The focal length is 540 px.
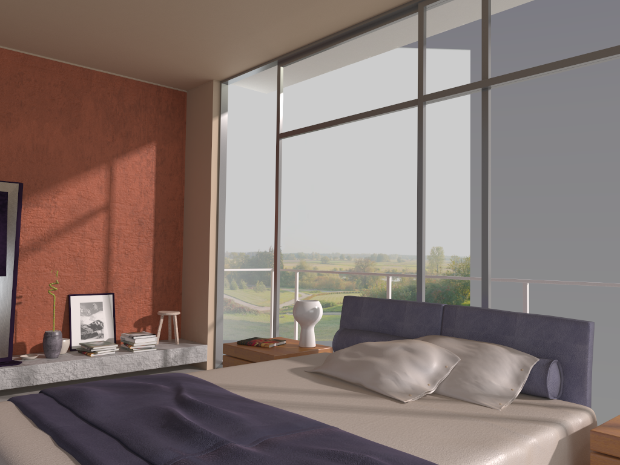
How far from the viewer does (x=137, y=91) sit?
5906 mm

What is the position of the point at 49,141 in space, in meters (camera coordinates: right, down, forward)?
(-2.56, -0.90, 5.29)

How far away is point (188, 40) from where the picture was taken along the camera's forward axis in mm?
4816

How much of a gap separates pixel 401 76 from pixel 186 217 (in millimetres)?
19121

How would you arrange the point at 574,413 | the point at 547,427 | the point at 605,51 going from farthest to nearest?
the point at 605,51 > the point at 574,413 > the point at 547,427

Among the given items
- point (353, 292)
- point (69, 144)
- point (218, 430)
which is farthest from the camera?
point (353, 292)

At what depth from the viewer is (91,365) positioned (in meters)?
4.94

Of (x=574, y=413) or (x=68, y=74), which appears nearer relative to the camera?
(x=574, y=413)

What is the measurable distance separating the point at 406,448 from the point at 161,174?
4.87 metres

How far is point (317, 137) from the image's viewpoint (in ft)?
75.6

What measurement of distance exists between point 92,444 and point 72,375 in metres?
3.34

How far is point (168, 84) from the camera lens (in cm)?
608

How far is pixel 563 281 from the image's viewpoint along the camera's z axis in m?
3.88

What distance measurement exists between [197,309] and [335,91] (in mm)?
18709

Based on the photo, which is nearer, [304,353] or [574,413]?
[574,413]

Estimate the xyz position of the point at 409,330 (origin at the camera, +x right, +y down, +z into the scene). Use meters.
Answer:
(0.63, 0.62, 3.38)

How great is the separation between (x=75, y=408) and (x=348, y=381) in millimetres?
1311

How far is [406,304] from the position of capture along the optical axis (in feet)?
11.3

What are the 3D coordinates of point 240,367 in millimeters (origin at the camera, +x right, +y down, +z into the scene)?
(-416, 805, 3196)

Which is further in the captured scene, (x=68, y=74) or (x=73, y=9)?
(x=68, y=74)

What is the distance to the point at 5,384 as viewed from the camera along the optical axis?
4.46 meters

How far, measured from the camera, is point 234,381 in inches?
112

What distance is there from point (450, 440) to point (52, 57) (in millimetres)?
5155
